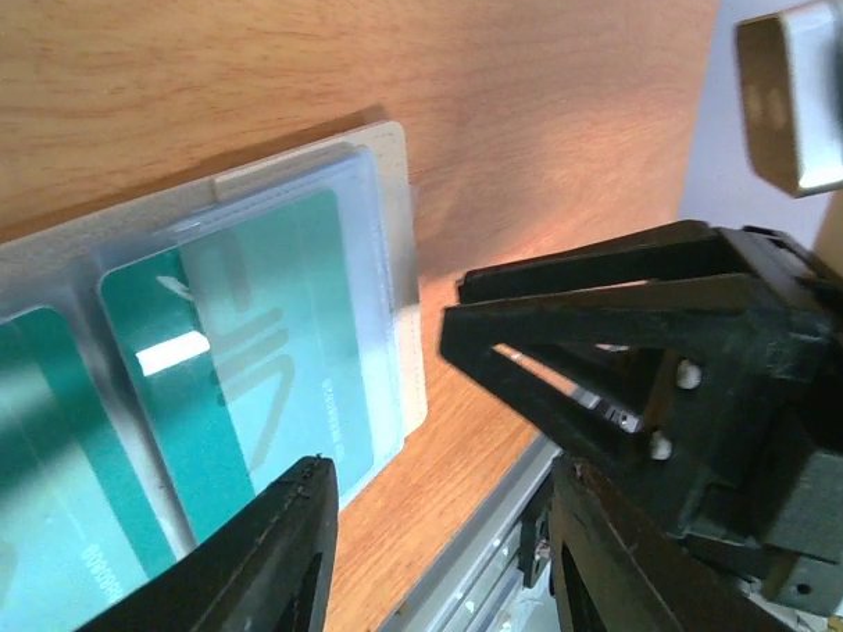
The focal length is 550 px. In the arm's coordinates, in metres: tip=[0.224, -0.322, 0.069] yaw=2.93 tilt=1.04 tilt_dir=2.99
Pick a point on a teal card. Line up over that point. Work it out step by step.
Teal card: pixel (232, 322)
Where the gripper would land: (249, 402)
Error right in the picture ≈ 0.000 m
Error up in the picture ≈ 0.019 m
Picture right, in the arm's axes = (cos(yaw), sin(yaw)) = (cos(2.93), sin(2.93)) = (-0.978, 0.210)
Picture up, in the arm's axes = (-sin(yaw), cos(yaw)) = (-0.210, -0.978)
Move = error right × picture right + error up × picture up = 0.000 × (-0.978, 0.210) + 0.019 × (-0.210, -0.978) = (-0.004, -0.019) m
New position = tip + move = (0.224, -0.322) + (-0.004, -0.019) = (0.220, -0.341) m
Length of the move = √((-0.004)² + (-0.019)²) = 0.019 m
Lined up already (within 0.02 m)? 0.019 < 0.02, so yes
